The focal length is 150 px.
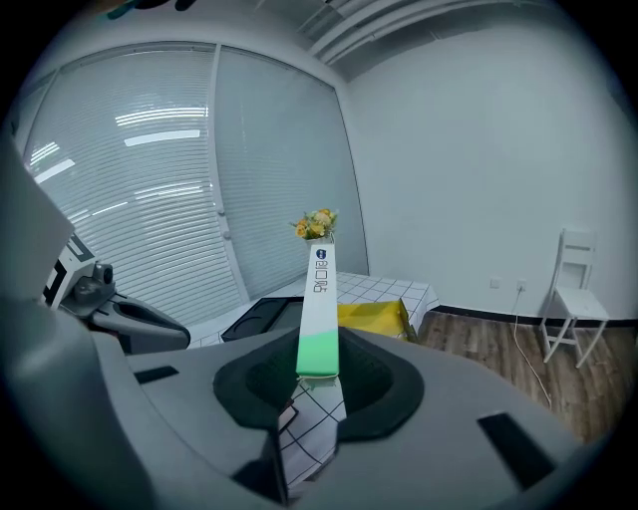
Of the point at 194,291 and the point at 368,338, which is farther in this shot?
the point at 194,291

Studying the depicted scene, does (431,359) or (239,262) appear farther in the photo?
(239,262)

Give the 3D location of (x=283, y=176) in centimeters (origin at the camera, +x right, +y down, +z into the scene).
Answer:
(-20.9, -44.2, 79.9)

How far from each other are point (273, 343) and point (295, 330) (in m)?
0.02

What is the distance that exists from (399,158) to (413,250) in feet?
2.56

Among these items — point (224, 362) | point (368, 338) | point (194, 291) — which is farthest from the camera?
point (194, 291)

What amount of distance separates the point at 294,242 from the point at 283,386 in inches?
32.15

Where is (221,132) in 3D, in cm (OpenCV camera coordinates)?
(-48.4, -59.5, 54.3)

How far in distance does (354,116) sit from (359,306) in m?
1.63

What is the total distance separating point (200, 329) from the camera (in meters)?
0.48

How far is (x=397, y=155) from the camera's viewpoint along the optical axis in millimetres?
1033

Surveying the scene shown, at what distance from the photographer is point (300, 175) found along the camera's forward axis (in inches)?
34.57

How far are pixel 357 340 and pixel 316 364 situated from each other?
2.8 centimetres

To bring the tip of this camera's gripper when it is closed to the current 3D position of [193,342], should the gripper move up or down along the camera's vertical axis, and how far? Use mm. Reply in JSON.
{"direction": "down", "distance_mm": 264}

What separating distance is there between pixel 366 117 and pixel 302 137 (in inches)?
28.81

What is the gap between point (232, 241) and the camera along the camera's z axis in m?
0.63

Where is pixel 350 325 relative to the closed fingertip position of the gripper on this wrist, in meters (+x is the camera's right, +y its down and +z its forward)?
(0.092, 0.148, 0.287)

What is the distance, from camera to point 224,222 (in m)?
0.59

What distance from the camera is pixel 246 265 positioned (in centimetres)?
68.2

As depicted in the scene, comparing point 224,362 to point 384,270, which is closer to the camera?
point 224,362

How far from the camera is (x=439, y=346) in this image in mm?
901

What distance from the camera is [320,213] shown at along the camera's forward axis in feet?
1.84

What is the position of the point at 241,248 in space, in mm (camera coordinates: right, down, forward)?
(-370, -23, 665)

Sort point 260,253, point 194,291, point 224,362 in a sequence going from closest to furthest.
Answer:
point 224,362 < point 194,291 < point 260,253

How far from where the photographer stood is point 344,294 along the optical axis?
58.4 cm

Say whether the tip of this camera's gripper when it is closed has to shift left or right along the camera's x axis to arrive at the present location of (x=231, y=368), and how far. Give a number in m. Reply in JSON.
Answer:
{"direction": "left", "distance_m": 0.029}

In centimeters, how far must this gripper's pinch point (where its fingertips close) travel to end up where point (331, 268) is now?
4.8
